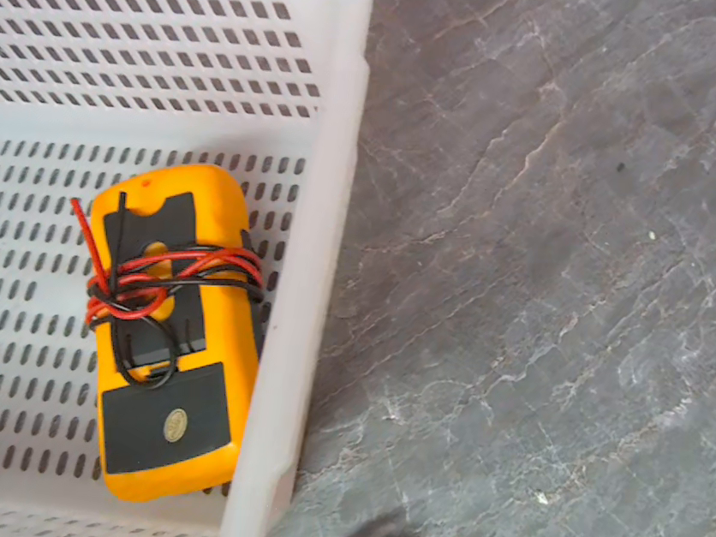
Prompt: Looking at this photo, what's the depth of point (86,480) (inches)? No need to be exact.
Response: Approx. 12 in

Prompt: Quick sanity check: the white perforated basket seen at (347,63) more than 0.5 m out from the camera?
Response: No

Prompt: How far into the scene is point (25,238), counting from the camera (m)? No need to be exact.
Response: Approx. 0.38 m

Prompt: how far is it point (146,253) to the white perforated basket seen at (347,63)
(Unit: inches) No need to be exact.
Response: Approx. 5 in

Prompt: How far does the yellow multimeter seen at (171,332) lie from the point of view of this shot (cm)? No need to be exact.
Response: Approx. 28 cm

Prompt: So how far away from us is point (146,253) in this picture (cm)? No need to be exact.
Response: Approx. 30 cm

